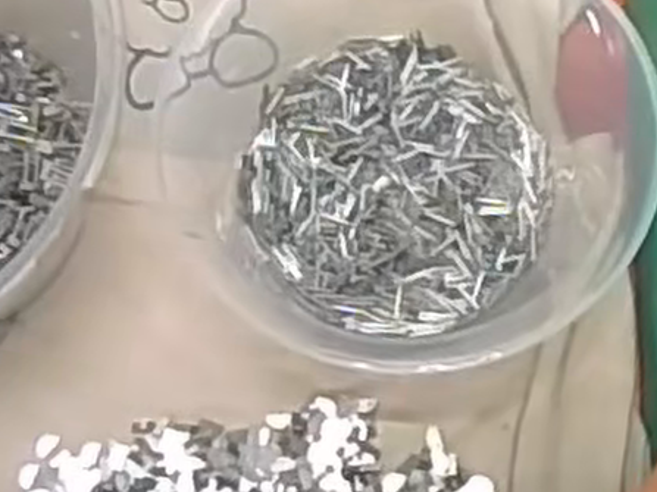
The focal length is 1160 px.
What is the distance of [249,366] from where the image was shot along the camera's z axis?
0.31 metres

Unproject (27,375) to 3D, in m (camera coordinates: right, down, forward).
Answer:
(-0.082, 0.035, 0.315)

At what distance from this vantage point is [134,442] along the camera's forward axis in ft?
1.00

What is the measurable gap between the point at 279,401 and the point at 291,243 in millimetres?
43

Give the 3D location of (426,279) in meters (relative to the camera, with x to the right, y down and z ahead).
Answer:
(0.026, 0.009, 0.310)

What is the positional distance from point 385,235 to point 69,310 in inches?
3.55

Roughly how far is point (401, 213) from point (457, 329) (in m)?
0.04

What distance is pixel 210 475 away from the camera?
0.989 ft

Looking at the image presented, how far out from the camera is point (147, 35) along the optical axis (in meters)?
0.35

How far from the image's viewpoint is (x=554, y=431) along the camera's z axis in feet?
0.99

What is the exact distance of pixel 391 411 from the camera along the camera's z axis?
1.011ft

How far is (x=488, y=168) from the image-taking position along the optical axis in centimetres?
32.2

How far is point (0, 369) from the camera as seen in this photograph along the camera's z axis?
31.7 centimetres

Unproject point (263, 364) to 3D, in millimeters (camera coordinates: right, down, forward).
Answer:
(-17, 32, 309)

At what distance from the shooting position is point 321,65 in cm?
32.9
